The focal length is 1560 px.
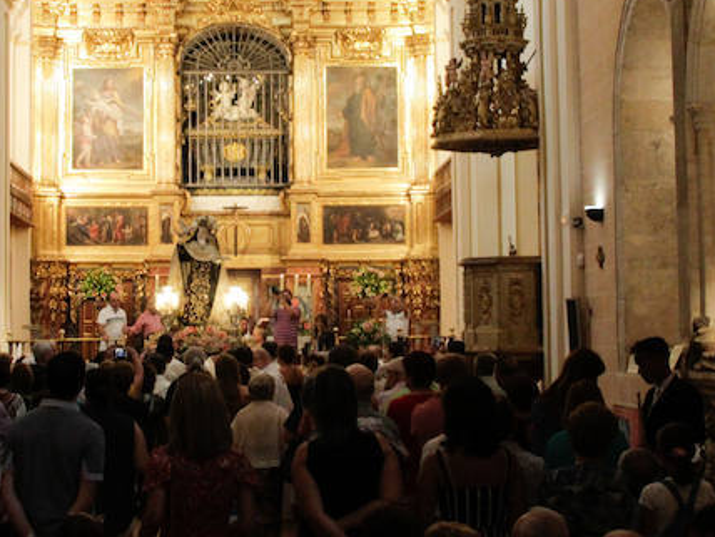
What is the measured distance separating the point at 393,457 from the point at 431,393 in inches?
98.1

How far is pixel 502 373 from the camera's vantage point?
8.89 meters

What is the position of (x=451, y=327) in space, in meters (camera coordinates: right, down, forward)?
(1.65, 1.02, 27.62)

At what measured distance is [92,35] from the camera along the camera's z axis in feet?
98.1

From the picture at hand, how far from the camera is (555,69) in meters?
16.8

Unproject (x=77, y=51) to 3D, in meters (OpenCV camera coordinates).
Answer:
(-5.45, -4.23, 29.91)

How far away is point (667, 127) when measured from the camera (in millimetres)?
14489

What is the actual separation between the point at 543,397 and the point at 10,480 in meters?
3.32

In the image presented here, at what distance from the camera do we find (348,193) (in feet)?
97.8

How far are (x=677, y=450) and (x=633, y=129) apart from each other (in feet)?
28.4

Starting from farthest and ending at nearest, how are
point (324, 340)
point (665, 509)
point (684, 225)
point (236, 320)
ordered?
point (236, 320) → point (324, 340) → point (684, 225) → point (665, 509)

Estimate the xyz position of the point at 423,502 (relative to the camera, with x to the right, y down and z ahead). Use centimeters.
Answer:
(24, 87, 590)

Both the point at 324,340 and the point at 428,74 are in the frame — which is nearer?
the point at 324,340

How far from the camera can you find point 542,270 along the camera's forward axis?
17.0 m

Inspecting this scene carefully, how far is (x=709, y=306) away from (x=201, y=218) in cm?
1717

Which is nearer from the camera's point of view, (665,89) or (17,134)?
(665,89)

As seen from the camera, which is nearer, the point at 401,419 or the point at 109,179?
the point at 401,419

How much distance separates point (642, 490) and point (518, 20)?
11.6 m

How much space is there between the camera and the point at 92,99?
30.0 metres

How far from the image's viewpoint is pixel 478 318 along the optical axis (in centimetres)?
1707

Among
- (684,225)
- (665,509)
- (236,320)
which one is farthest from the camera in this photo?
(236,320)

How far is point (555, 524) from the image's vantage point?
15.5ft

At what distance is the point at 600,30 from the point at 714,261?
4375mm
